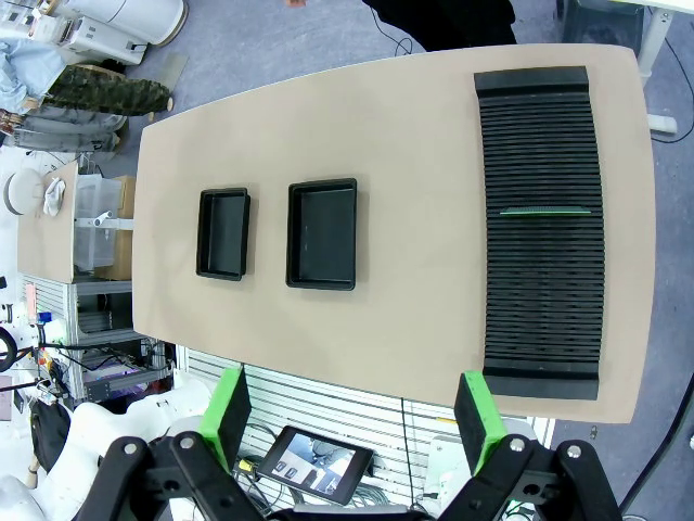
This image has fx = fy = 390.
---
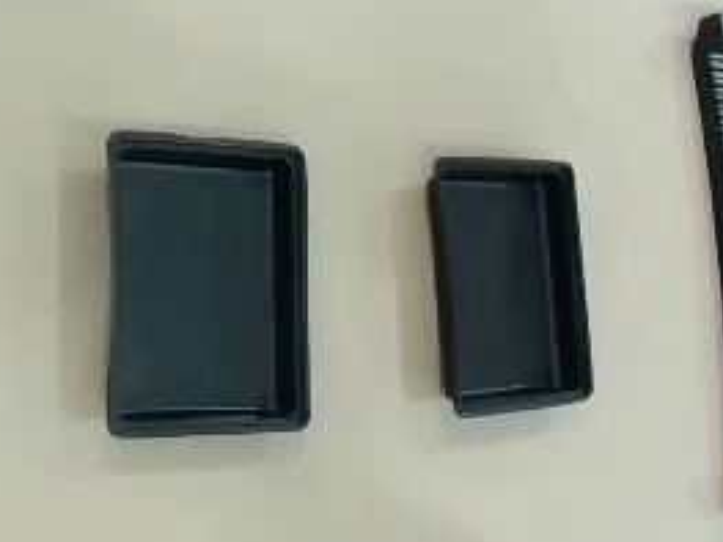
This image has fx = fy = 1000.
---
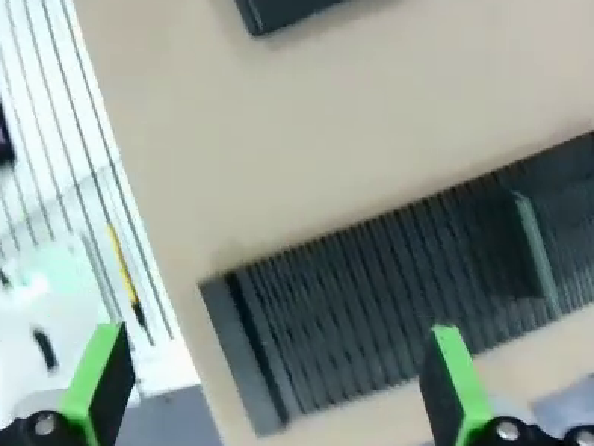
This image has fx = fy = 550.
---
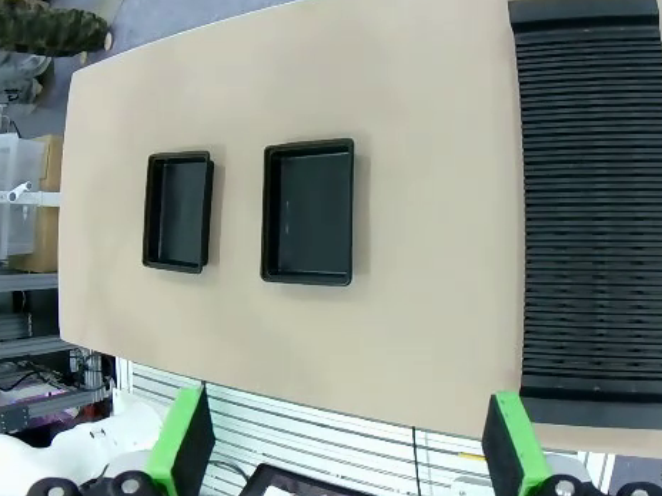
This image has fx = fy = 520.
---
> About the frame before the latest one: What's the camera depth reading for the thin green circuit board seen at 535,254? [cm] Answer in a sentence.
The thin green circuit board seen at 535,254 is at a depth of 49.5 cm.
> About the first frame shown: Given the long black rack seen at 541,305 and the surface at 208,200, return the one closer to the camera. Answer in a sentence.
Of the long black rack seen at 541,305 and the surface at 208,200, the camera is closer to the long black rack seen at 541,305.
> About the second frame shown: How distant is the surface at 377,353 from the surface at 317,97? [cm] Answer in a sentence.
Measured in 3D, the distance from the surface at 317,97 to the surface at 377,353 is 18.8 cm.
